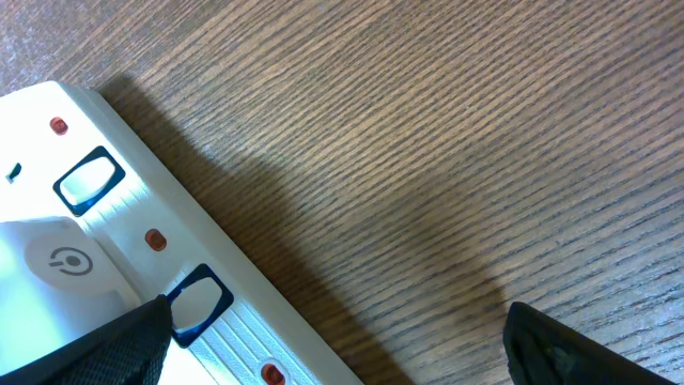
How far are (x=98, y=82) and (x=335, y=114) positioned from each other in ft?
0.326

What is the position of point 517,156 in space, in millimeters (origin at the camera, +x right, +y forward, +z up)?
(51, 98, 10)

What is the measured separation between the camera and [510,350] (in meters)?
0.092

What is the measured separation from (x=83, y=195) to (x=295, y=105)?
0.076 metres

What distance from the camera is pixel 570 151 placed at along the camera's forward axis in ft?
0.312

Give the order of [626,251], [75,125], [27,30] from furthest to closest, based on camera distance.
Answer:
[27,30]
[75,125]
[626,251]

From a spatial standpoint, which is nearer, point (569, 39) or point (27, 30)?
point (569, 39)

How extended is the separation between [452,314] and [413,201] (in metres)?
0.036

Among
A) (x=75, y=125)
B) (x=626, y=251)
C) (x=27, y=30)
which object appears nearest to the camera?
(x=626, y=251)

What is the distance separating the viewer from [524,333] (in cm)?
8.5

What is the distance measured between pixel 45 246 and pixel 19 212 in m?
0.037

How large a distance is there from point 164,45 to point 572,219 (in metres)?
0.147

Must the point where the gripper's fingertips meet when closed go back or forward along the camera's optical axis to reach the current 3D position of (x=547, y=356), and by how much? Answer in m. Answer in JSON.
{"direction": "back", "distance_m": 0.019}

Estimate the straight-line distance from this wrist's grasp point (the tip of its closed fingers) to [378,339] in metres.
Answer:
0.023

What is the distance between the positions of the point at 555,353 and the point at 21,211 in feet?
0.534

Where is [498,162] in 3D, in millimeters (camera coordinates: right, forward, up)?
(46, 100, 8)

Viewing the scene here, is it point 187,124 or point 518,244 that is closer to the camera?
point 518,244

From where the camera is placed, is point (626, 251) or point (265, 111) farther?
point (265, 111)

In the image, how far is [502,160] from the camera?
9.9cm

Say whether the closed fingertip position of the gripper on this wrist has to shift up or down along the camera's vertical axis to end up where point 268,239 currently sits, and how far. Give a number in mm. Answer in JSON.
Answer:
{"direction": "up", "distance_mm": 19}

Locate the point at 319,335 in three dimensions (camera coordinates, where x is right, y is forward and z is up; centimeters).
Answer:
(-0.7, 11.5, -4.8)

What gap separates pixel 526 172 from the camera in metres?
0.098

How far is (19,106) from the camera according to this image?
0.118 metres

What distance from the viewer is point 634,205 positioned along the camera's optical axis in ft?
0.300

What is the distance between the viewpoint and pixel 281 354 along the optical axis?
0.325ft

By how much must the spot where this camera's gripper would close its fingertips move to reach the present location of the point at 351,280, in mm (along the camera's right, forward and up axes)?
(4, 17, 6)

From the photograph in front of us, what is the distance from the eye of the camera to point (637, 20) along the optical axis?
0.296ft
